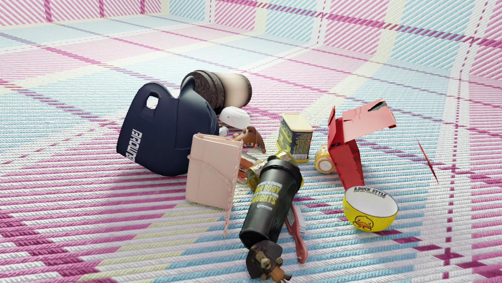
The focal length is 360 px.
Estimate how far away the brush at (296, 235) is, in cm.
75.1
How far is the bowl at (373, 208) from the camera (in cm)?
80.8
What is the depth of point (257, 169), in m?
0.848
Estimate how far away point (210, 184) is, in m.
0.698
